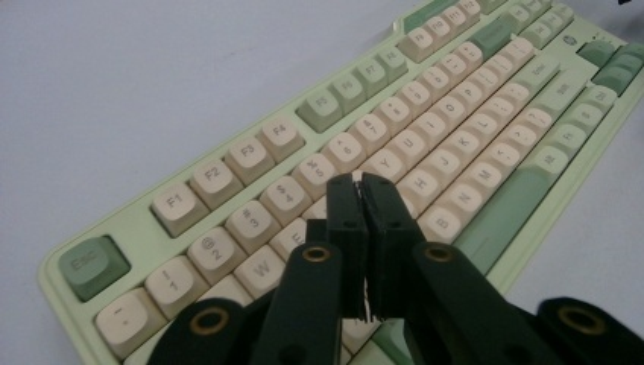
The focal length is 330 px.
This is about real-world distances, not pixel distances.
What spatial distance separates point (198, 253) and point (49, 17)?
26.4cm

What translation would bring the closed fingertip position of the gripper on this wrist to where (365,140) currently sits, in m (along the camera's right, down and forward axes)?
(0.012, -0.029, 0.053)

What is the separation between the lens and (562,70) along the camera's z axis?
0.213m

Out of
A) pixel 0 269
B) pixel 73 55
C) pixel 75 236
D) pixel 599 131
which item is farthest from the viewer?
pixel 73 55

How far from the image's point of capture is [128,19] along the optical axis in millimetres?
263

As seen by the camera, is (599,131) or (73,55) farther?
(73,55)

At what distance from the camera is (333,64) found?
0.245 m

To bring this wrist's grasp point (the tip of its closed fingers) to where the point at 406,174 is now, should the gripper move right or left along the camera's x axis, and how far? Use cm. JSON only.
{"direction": "right", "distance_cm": 3.3}

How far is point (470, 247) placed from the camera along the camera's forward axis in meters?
0.144

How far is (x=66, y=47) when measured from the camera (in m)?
0.241

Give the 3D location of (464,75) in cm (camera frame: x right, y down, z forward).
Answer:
(8.7, -6.6, 20.1)

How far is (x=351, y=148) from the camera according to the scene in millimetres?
162

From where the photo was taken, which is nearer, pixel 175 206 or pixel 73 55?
pixel 175 206

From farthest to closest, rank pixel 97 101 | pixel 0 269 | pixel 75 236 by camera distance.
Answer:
pixel 97 101
pixel 0 269
pixel 75 236

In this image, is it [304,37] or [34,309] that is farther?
[304,37]

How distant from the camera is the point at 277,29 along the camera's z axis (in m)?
0.265

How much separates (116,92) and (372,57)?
17.2 cm

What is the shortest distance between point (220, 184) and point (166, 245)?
1.32 inches

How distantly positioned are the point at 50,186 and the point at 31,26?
158 millimetres

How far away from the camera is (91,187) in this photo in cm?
18.2

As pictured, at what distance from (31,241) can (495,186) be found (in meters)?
0.233

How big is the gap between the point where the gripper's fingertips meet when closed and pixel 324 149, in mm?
54

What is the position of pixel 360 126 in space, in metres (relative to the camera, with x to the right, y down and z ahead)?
(0.020, -0.029, 0.168)

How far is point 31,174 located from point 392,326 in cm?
20.9

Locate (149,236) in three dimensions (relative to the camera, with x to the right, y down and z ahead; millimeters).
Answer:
(-73, 23, 139)

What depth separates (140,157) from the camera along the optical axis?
19.4 centimetres

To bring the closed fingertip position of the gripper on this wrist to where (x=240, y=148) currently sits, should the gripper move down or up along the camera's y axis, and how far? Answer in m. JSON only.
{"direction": "up", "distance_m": 0.023}
